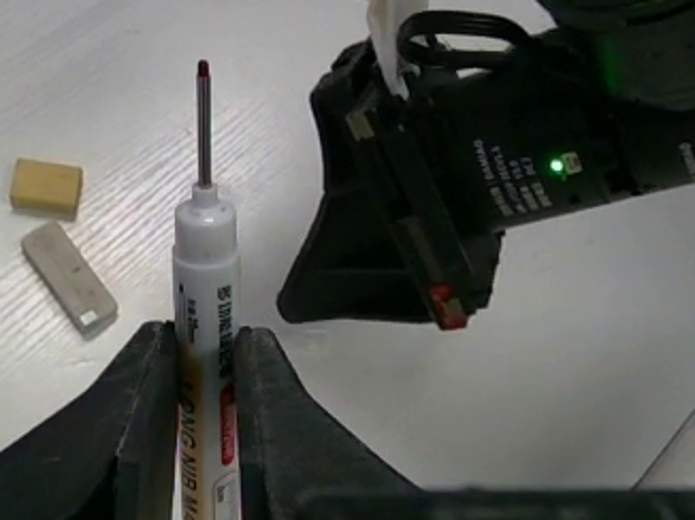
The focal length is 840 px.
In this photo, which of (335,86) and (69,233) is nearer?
(335,86)

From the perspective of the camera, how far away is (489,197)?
0.28 meters

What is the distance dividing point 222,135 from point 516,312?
180 mm

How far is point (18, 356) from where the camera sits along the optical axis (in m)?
0.37

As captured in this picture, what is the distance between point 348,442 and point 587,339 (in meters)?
0.38

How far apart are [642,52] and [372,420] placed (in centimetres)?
23.9

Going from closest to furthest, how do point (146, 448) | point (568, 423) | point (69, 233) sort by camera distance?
point (146, 448) < point (69, 233) < point (568, 423)

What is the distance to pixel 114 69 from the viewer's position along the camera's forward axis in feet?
1.44

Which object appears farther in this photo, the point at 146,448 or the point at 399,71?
the point at 399,71

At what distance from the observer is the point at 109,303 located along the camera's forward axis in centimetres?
38.2

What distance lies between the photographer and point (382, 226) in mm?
317

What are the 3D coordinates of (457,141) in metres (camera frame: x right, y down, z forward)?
(0.035, -0.039, 0.281)

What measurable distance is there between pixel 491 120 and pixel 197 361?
6.47 inches

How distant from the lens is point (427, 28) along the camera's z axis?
268 mm

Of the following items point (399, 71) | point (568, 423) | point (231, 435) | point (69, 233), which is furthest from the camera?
point (568, 423)

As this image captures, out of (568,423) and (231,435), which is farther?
(568,423)

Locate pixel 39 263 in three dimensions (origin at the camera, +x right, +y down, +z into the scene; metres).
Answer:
(-0.145, 0.002, 0.379)

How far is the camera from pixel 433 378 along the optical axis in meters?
0.42

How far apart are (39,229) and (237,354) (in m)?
0.28

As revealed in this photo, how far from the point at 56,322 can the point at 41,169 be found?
0.08m

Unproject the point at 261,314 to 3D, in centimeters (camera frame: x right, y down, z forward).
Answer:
(-4.3, 2.7, 41.2)

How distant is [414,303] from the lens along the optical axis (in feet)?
1.08

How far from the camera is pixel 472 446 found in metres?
0.41
